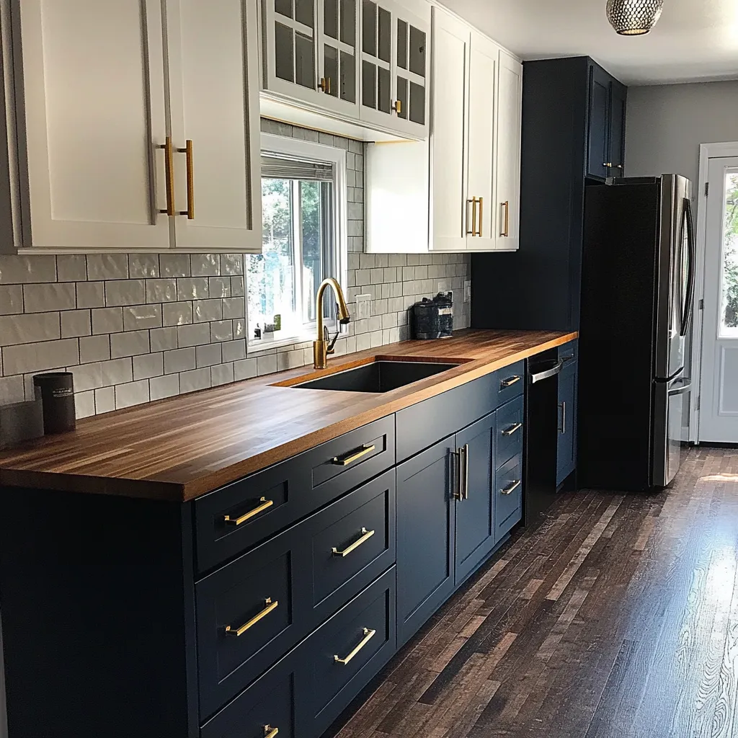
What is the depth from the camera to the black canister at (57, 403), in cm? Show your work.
Edge pixels: (51, 371), (59, 434)
Real size across the view: about 15.5 cm
Size in pixels = sqrt((59 - 51)^2 + (434 - 371)^2) = 64 px
Focal length: about 880 px
Depth = focal length * real size / size in pixels = 880 * 15.5 / 64 = 213.1 cm
